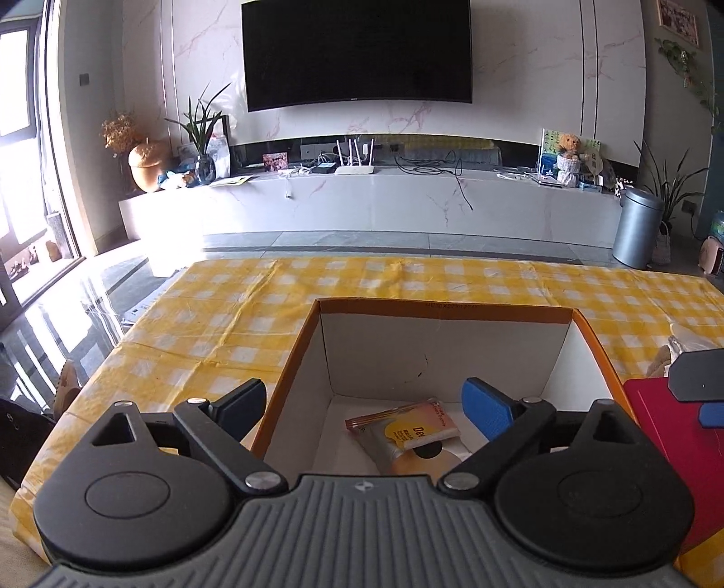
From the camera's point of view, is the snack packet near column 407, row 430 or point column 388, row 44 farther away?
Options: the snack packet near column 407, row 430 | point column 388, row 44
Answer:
point column 388, row 44
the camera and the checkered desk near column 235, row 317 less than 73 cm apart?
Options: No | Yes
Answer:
Yes
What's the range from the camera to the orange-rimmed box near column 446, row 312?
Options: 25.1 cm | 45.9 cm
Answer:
25.1 cm
